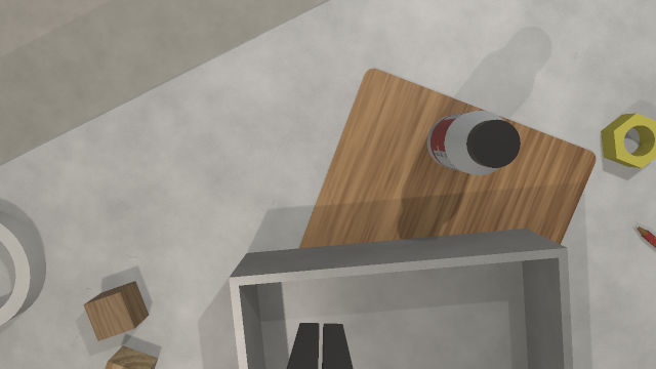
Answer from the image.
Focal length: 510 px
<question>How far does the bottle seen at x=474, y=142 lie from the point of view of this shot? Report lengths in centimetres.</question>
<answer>31.9 centimetres</answer>
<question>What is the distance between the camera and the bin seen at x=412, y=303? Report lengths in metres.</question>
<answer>0.441 metres</answer>
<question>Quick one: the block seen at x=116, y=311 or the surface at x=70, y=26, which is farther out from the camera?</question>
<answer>the surface at x=70, y=26</answer>
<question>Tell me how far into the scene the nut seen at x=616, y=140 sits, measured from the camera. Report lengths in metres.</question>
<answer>0.411 metres</answer>
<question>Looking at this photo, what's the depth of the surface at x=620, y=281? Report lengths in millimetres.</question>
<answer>442 millimetres</answer>
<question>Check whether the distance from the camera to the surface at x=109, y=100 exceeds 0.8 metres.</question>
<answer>yes</answer>
